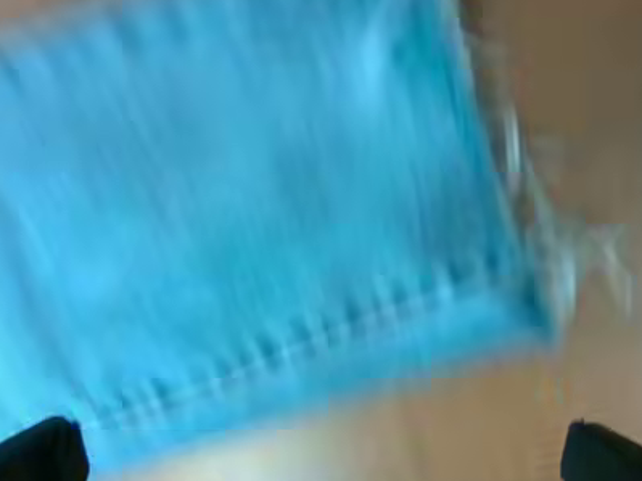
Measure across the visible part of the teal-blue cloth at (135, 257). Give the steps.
Actual size ≈ 15.6 cm
Endpoints: (69, 11), (186, 445)
Size in the image = √((186 - 69)² + (445 - 11)²) = 449 px
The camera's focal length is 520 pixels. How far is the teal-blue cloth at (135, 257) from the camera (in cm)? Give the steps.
Depth = focal length × actual size / size in the image = 520 × 15.6 / 449 = 18.1 cm
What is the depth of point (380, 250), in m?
0.163
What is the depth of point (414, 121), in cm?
15.0
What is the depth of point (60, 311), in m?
0.193
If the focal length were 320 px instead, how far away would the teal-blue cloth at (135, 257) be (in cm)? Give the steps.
Depth = focal length × actual size / size in the image = 320 × 15.6 / 449 = 11.1 cm
